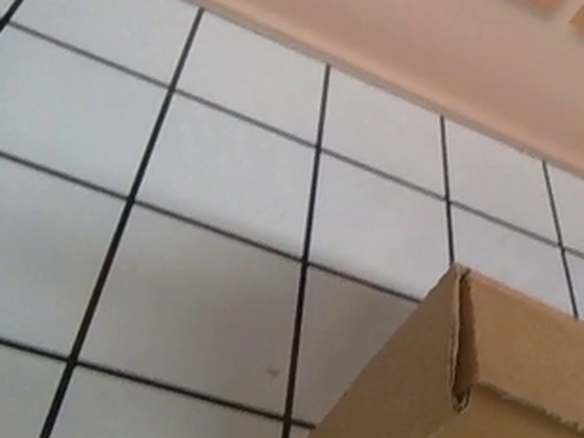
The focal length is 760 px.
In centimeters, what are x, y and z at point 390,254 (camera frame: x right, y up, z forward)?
(6.2, -2.2, 46.3)

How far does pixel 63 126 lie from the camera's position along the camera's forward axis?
0.424 metres

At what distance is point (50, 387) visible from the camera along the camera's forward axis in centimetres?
32.7

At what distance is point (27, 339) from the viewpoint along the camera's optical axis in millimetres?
338

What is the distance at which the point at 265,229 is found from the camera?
0.434m

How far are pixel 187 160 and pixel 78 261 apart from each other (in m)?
0.098

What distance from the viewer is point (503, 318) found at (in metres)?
0.222

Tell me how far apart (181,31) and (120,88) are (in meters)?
0.083

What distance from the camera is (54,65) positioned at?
45.0 cm

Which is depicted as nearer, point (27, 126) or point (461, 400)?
point (461, 400)

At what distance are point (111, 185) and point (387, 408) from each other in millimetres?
221

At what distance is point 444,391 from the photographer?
0.210m

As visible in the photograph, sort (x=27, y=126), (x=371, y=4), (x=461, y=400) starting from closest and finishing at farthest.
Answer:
(x=461, y=400) → (x=27, y=126) → (x=371, y=4)

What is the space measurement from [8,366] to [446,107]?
1.301 feet

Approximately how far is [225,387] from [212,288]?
0.182ft

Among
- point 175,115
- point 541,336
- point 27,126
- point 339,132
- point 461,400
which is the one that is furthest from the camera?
point 339,132

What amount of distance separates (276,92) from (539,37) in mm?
220

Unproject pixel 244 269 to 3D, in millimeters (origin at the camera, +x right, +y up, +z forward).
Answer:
(-24, -27, 409)

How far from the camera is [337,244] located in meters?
0.449

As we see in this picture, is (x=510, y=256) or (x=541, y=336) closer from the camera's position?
(x=541, y=336)

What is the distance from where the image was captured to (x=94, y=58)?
1.539ft

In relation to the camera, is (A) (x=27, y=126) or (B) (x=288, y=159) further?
(B) (x=288, y=159)

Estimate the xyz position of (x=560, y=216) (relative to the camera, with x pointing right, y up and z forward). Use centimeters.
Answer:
(21.0, 0.2, 56.8)
